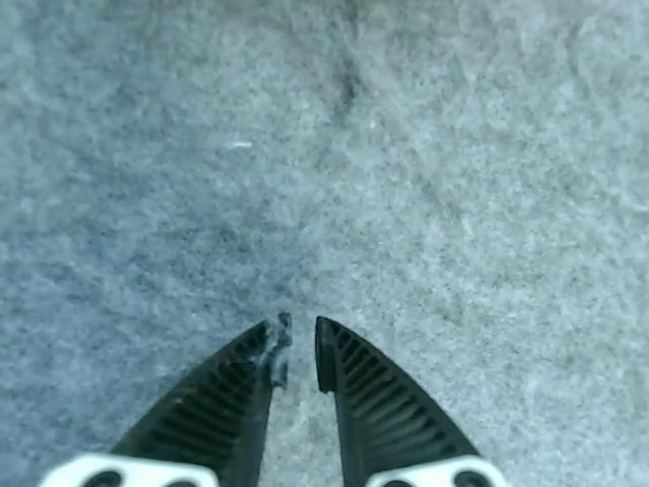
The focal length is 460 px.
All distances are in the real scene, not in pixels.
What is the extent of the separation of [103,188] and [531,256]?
0.127 m

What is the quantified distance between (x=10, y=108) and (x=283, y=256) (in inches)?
3.24

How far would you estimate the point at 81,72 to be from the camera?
125 mm

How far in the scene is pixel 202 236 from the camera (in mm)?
127

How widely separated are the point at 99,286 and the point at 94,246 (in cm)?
1.1

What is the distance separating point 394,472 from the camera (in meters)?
0.077

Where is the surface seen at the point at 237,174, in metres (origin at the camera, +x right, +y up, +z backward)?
(-0.028, 0.020, -0.130)

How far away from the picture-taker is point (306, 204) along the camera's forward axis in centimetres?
13.3

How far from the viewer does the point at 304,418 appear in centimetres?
12.8

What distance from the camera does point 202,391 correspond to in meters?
0.094

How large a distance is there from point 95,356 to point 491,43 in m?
0.148

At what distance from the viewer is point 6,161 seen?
0.395ft

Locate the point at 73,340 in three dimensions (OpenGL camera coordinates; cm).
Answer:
(-6.9, -2.5, -12.0)

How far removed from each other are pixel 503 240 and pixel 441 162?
31 millimetres

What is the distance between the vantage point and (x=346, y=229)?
0.134 meters

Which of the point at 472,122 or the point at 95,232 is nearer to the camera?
the point at 95,232

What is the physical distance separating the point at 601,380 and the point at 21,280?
0.170 m

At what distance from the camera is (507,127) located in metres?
0.145

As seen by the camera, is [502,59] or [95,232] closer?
[95,232]

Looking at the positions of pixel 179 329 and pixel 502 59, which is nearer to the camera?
pixel 179 329

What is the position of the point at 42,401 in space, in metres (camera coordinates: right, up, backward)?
(-0.075, -0.040, -0.117)
